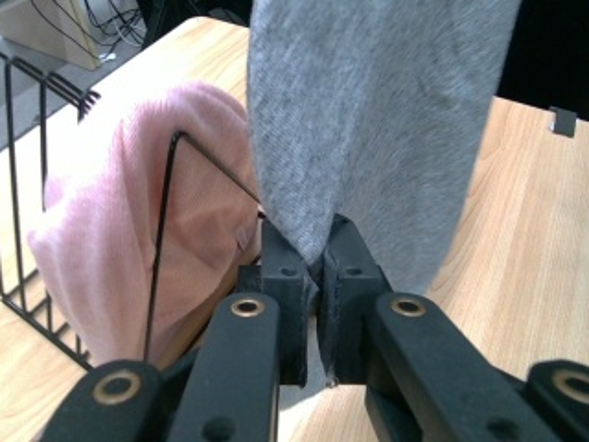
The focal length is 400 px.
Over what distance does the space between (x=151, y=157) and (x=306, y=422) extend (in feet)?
0.676

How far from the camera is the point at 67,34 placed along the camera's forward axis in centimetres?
144.4

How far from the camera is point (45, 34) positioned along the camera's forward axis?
4.919 ft

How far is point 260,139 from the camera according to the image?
8.8 centimetres

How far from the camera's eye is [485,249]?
1.206 feet

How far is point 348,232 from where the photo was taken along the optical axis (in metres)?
0.100

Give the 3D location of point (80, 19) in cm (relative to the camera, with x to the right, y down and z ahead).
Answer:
(-81.1, -76.3, 144.1)

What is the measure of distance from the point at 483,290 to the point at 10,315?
390mm

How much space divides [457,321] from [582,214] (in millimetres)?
180

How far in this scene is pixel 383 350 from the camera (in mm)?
68

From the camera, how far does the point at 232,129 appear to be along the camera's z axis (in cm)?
22.6

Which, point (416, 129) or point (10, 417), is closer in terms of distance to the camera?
point (416, 129)

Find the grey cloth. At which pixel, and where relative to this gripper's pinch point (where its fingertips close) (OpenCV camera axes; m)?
(370, 118), offset (0.019, -0.034, -0.008)

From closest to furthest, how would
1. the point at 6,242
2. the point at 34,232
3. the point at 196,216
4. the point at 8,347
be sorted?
the point at 34,232, the point at 196,216, the point at 8,347, the point at 6,242

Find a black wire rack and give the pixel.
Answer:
[11,185]

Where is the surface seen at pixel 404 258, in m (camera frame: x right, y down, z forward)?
(0.046, 0.016, 0.172)

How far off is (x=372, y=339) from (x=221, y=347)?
0.093 feet

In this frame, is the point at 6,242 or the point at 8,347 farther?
the point at 6,242

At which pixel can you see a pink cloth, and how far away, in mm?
(122, 249), 168 mm

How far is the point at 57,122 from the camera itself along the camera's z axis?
452mm
